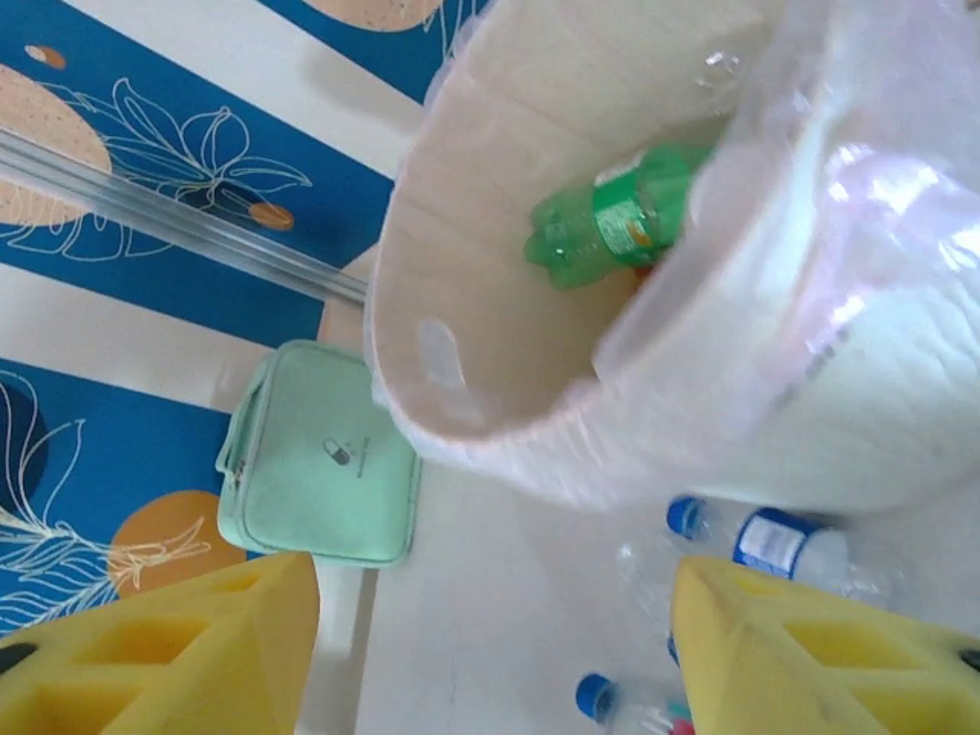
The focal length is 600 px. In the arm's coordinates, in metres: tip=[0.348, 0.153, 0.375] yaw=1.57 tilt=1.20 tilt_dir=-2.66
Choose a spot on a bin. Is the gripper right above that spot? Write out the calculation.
Bin: at (460, 329)
Spot straight below the gripper: right of the picture
Error right in the picture ~ -0.174 m
Error up in the picture ~ 0.182 m
Picture right, in the arm's axes = (cos(yaw), sin(yaw)) = (cos(1.57), sin(1.57)) = (0.001, 1.000)
Picture up, in the arm's axes = (-sin(yaw), cos(yaw)) = (-1.000, 0.001)
Move = error right * picture right + error up * picture up = -0.174 * (0.001, 1.000) + 0.182 * (-1.000, 0.001) = (-0.182, -0.174) m
New position = tip + move = (0.348, 0.153) + (-0.182, -0.174) = (0.166, -0.021) m
Distance to move = sqrt((-0.182)**2 + (-0.174)**2) = 0.252 m
Lined up (within 0.02 m)? 0.252 >= 0.02, so no
